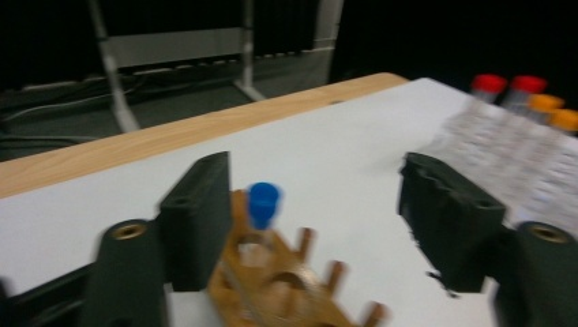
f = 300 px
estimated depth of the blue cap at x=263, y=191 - 0.141 m
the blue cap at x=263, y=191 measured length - 0.023 m
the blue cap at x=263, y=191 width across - 0.013 m
